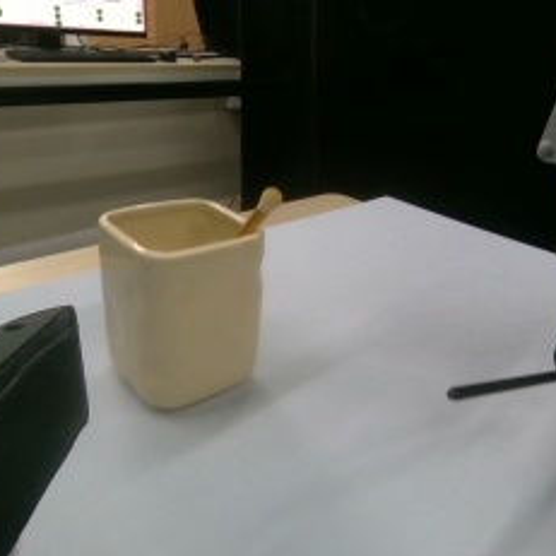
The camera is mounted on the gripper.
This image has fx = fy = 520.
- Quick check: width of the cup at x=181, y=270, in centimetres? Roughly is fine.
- About 10 cm.
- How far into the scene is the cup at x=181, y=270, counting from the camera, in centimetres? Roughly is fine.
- About 28 cm.
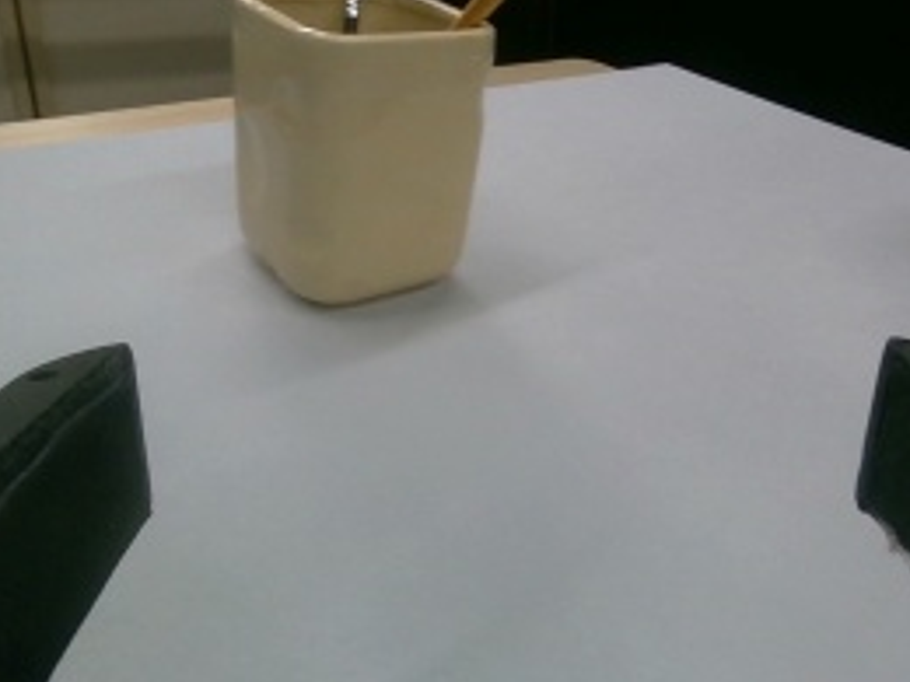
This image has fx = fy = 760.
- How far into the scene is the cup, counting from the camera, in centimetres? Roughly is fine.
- About 26 cm.
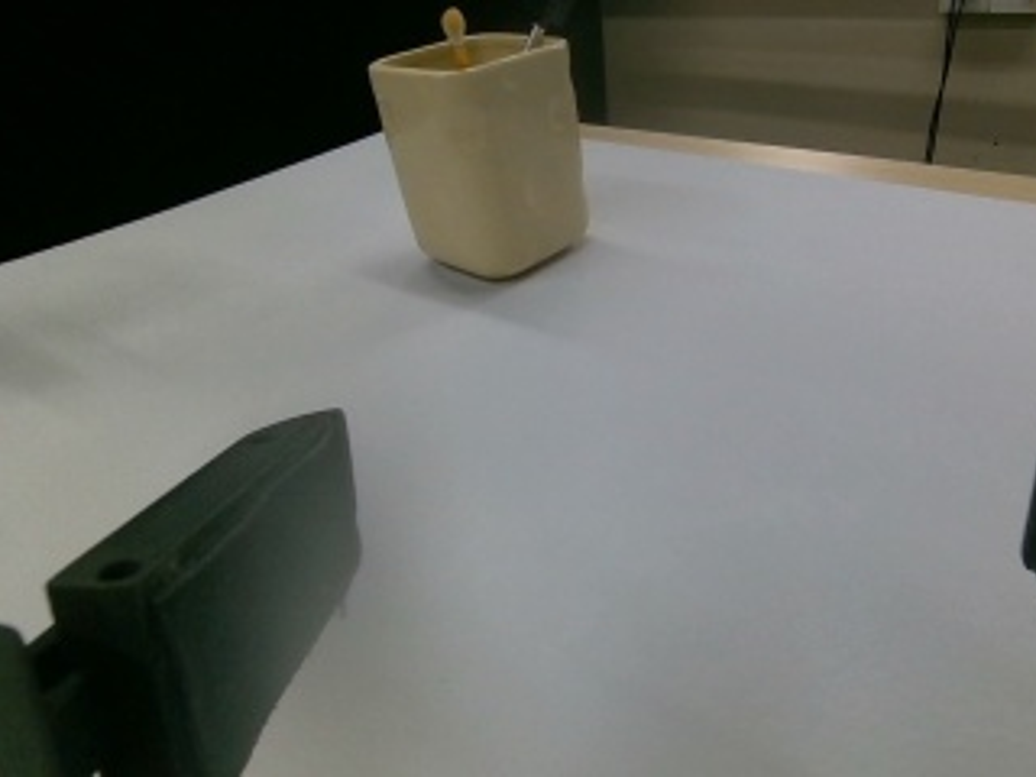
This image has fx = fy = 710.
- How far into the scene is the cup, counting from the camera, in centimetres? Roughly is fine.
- About 33 cm.
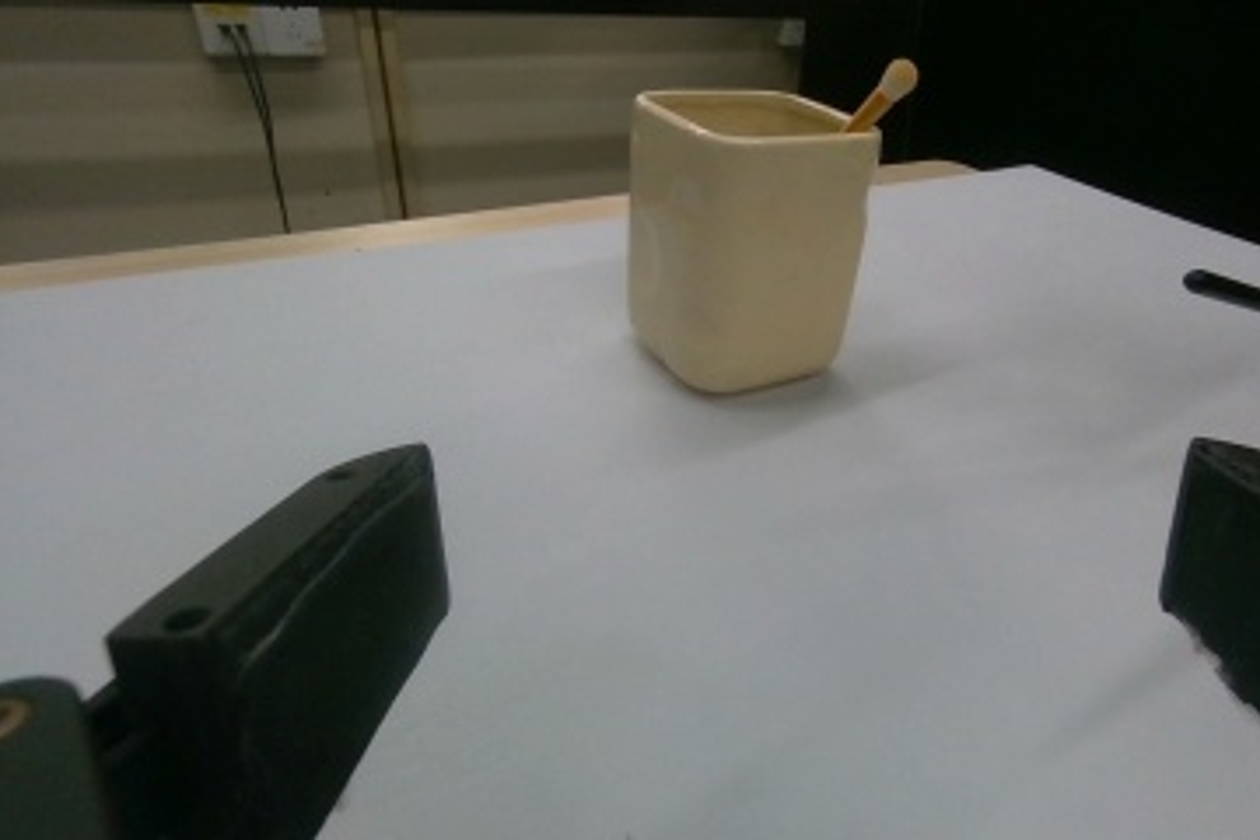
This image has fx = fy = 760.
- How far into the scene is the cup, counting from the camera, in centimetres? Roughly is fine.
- About 27 cm.
